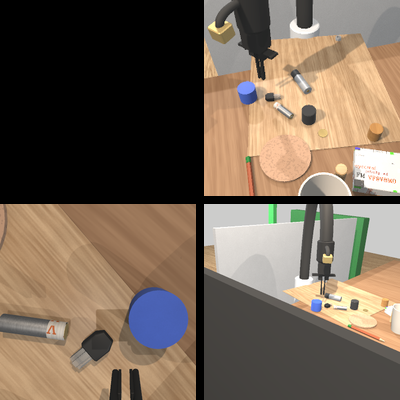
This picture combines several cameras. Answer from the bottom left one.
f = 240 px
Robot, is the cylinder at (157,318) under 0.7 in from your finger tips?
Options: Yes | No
No
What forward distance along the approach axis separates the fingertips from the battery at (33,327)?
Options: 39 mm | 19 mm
39 mm
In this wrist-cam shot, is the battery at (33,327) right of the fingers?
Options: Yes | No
No
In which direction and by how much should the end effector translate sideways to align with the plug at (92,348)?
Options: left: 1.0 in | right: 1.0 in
left: 1.0 in
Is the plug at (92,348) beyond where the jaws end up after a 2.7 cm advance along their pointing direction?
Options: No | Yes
Yes
